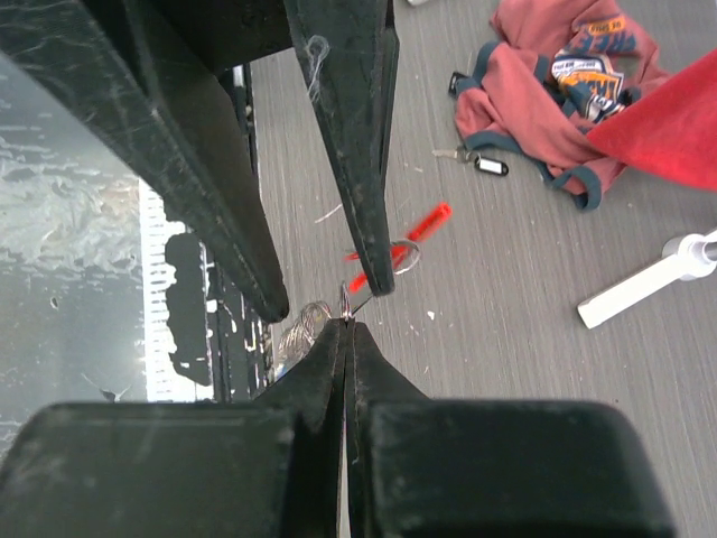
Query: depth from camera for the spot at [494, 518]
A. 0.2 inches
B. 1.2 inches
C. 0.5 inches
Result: B. 1.2 inches
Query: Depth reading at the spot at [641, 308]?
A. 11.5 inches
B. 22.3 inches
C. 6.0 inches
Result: B. 22.3 inches
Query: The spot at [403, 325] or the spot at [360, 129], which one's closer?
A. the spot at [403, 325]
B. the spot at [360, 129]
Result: B. the spot at [360, 129]
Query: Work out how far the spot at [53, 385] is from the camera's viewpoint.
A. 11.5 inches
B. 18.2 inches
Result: B. 18.2 inches
